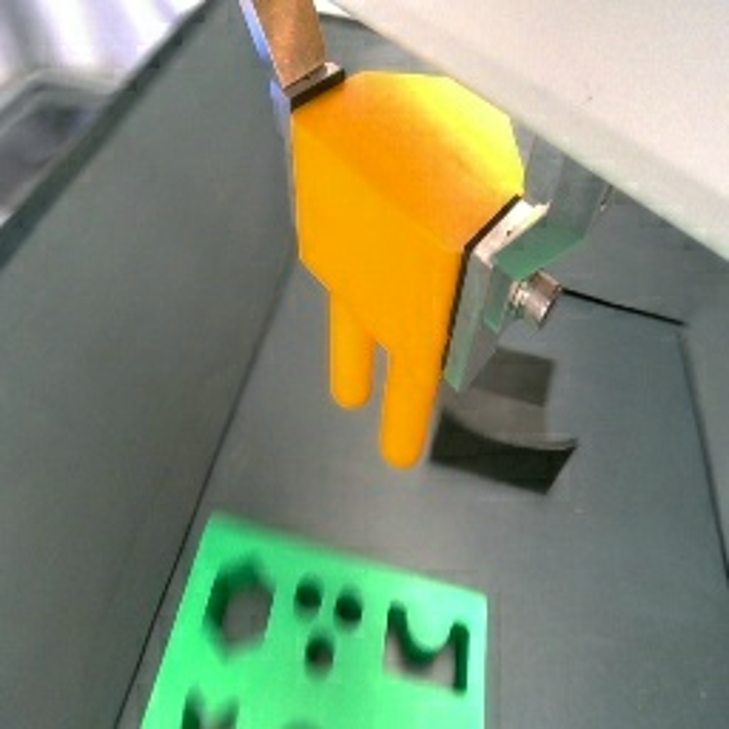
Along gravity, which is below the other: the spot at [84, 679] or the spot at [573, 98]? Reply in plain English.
The spot at [84, 679] is lower.

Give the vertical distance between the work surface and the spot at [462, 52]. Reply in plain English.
It's 36.7 cm up.

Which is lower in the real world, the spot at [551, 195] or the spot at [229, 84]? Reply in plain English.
The spot at [229, 84] is lower.

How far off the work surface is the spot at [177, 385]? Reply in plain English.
Its height is 5.3 cm.

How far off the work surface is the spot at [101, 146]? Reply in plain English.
Its height is 15.1 cm.

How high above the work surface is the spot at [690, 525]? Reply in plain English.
Its height is 0.0 cm.

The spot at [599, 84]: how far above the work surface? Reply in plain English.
Its height is 37.2 cm.

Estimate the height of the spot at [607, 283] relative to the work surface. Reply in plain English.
It's 0.0 cm up.

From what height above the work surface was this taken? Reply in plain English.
It's 40.2 cm up.

